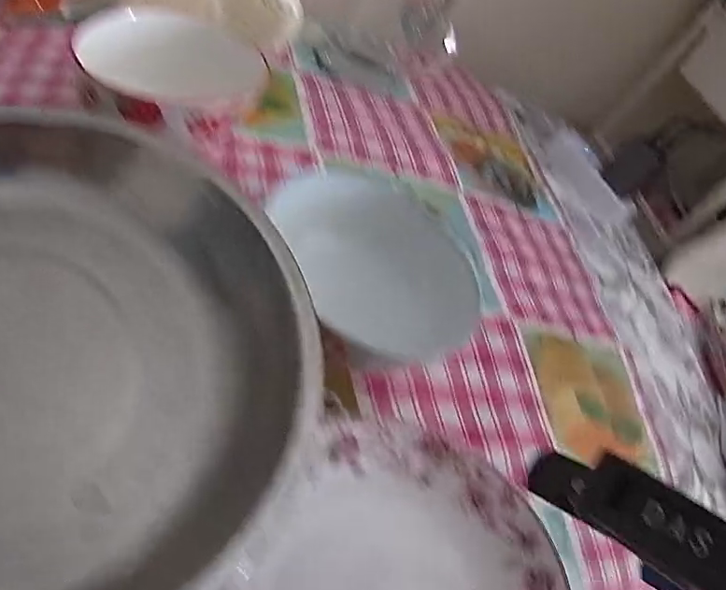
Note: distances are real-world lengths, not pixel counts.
Distance, the spot at (315, 549) to the spot at (620, 533)?
Answer:
They're about 4.9 inches apart.
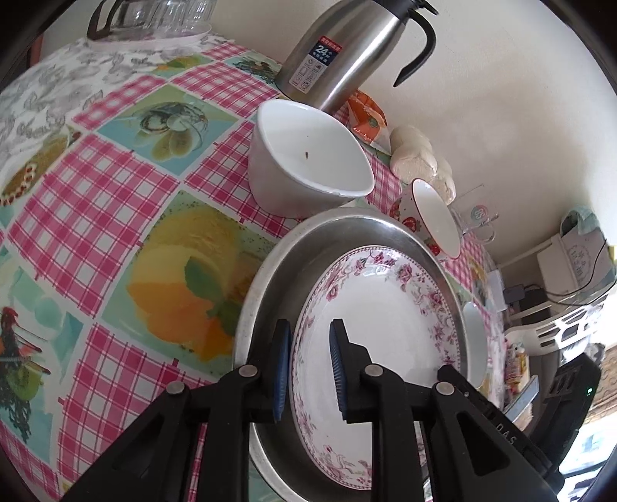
Distance, the spot at (359, 322) to the spot at (107, 297)?
Answer:
They're about 7.0 inches apart.
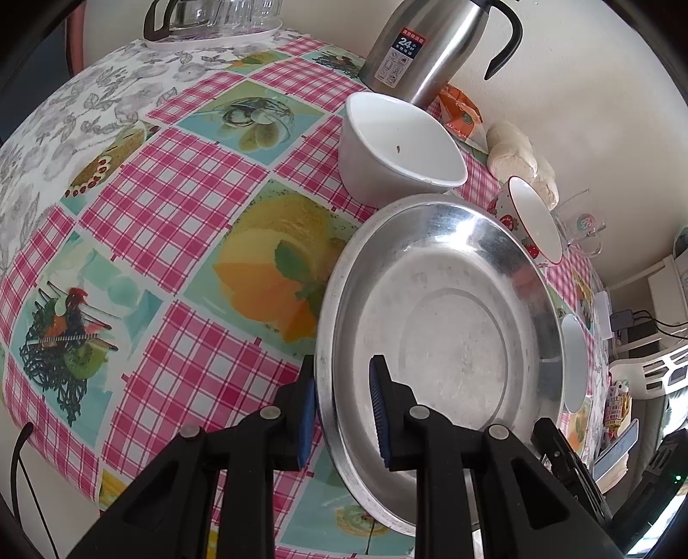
Distance, the spot at (333, 414) to the spot at (373, 284)?
Answer:
They're about 3.4 inches apart.
